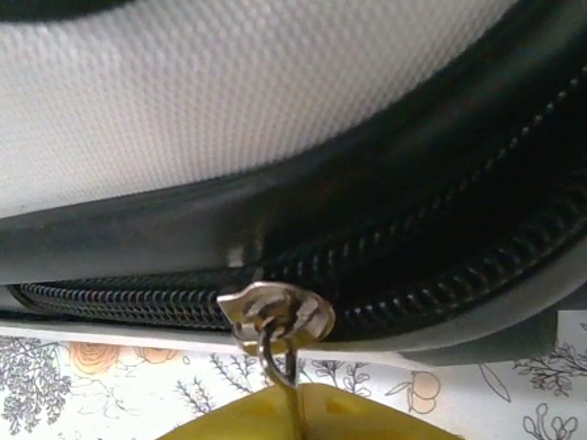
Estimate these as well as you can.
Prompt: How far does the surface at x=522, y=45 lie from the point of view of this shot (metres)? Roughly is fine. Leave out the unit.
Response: 0.06

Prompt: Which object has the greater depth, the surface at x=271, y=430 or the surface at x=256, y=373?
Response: surface at x=256, y=373

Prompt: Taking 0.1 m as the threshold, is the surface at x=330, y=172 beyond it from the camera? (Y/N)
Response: N.

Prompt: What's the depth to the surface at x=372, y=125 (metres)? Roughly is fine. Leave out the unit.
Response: 0.07

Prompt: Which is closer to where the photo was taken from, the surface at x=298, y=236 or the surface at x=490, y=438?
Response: surface at x=298, y=236

